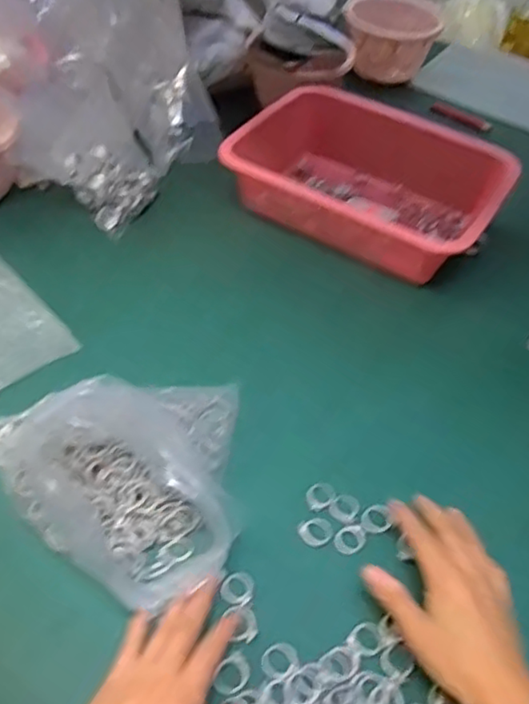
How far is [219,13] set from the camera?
907mm

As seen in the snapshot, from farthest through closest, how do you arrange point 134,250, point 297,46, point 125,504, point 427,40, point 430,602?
point 427,40, point 297,46, point 134,250, point 125,504, point 430,602

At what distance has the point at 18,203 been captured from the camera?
75.7 cm

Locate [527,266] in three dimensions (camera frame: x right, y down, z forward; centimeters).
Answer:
(31.5, -10.2, 76.4)

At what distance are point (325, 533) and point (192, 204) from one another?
1.444 ft

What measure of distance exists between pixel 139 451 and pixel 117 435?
23 mm

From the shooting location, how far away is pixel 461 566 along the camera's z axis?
1.393ft

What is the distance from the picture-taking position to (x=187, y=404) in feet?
1.850

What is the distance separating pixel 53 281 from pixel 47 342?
10.0 cm

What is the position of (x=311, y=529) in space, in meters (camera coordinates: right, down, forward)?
(0.037, 0.141, 0.500)

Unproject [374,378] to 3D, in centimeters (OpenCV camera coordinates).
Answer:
(11.0, 2.7, 63.5)

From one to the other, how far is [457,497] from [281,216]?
1.249 feet

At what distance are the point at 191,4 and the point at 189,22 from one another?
0.074 ft

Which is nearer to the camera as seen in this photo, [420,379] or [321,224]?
[420,379]

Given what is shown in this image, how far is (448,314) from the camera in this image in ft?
2.274

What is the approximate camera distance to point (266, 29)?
0.879 metres

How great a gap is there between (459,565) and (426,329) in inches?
11.96

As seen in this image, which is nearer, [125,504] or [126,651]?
[126,651]

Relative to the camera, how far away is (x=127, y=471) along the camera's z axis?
19.75 inches

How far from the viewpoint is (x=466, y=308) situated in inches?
27.63

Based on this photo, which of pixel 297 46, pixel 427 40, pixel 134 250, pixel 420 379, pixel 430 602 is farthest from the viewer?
pixel 427 40

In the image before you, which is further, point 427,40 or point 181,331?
point 427,40

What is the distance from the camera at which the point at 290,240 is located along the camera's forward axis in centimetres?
74.5
